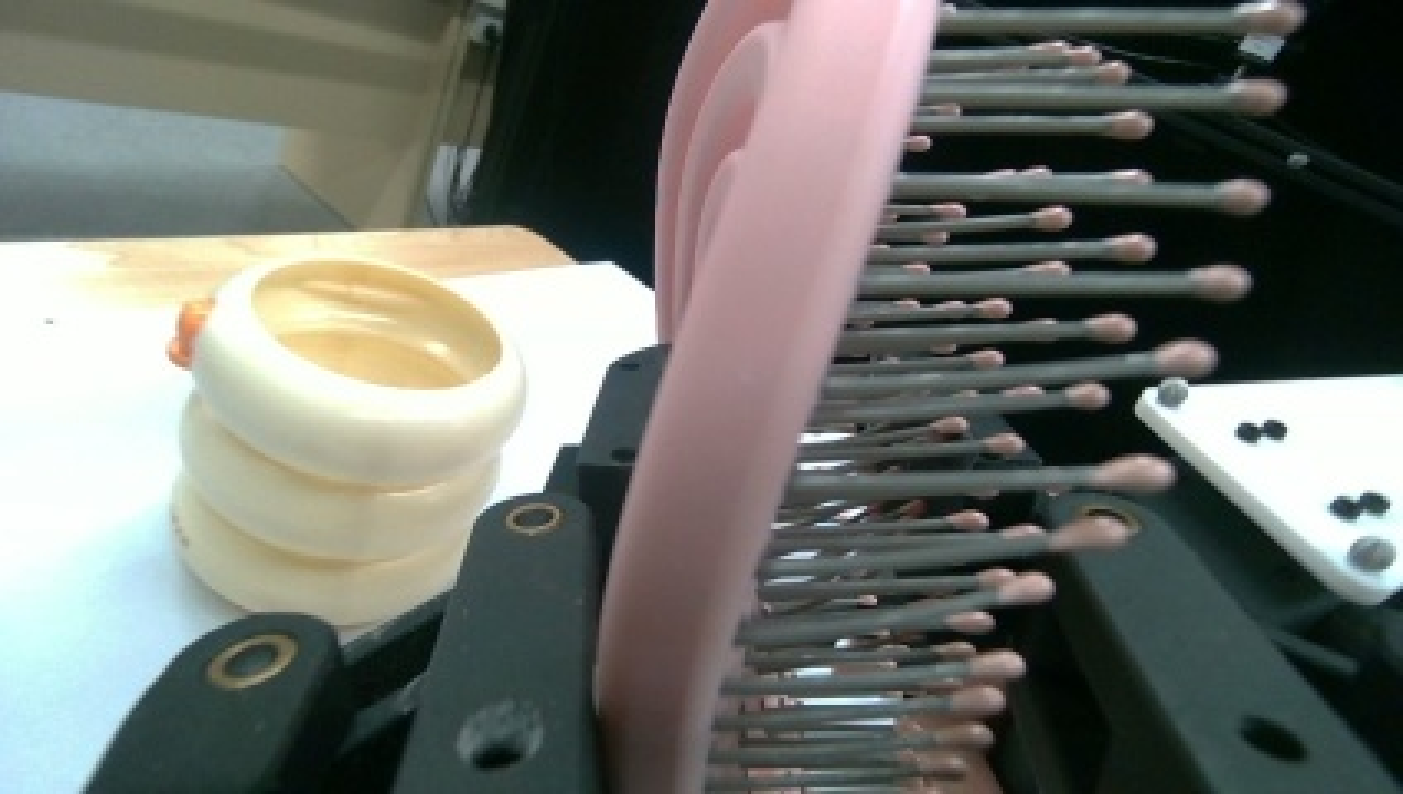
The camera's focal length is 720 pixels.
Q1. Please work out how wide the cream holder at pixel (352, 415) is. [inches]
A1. Somewhere near 3.7 inches.

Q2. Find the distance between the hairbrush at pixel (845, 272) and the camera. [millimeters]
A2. Around 49 millimeters.

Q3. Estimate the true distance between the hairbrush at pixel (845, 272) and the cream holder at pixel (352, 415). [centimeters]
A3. 18.6 centimeters or so.

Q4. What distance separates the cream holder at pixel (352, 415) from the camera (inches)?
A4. I'd say 7.9 inches.

